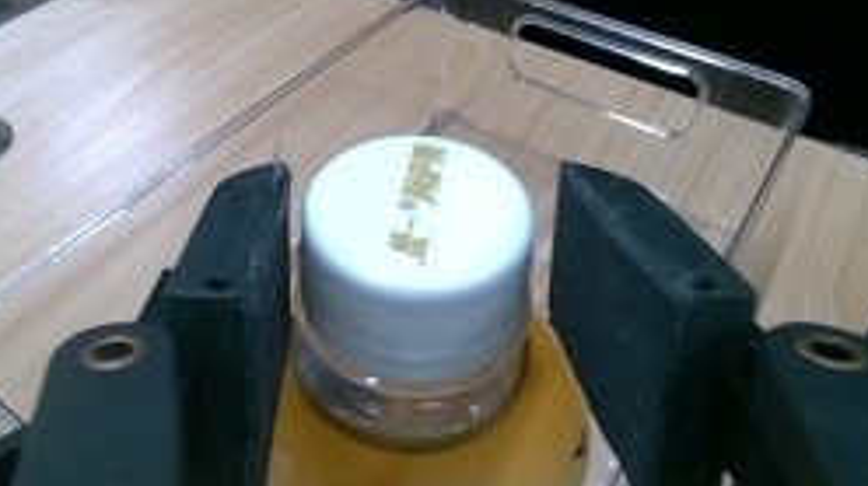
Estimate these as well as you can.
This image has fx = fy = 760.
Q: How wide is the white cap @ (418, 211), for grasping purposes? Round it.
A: approx. 1 inch
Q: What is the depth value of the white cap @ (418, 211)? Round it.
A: approx. 4 inches
